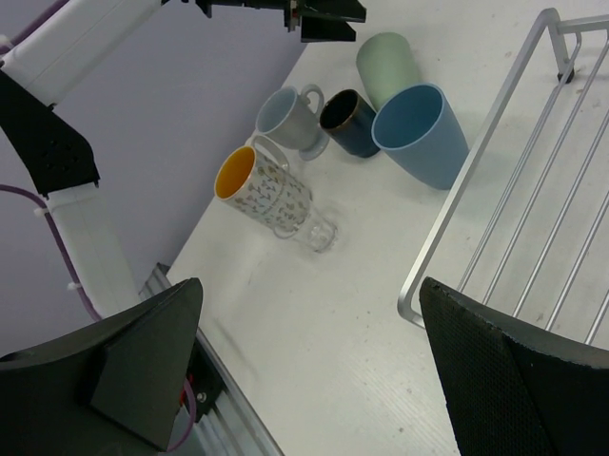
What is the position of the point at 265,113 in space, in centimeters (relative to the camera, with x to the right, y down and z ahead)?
(-7.5, -19.1, 59.3)

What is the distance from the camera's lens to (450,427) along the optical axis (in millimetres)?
322

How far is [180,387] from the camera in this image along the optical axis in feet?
0.41

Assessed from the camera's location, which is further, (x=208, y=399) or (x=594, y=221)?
(x=208, y=399)

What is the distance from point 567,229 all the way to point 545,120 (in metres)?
0.13

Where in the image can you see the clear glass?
(319, 231)

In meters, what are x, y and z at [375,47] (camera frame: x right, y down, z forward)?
(0.085, -0.250, 0.497)

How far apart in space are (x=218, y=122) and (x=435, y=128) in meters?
0.56

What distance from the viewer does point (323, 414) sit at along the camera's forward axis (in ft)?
1.34

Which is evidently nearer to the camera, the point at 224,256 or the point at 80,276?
the point at 80,276

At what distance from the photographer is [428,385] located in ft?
1.15

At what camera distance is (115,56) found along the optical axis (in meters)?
0.64

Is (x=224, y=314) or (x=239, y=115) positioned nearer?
(x=224, y=314)

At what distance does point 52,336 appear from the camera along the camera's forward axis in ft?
2.43

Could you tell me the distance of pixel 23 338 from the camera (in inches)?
27.93

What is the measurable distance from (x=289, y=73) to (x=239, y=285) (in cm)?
46.9

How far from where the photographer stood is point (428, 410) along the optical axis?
1.115 feet

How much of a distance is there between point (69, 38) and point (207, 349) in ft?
1.45
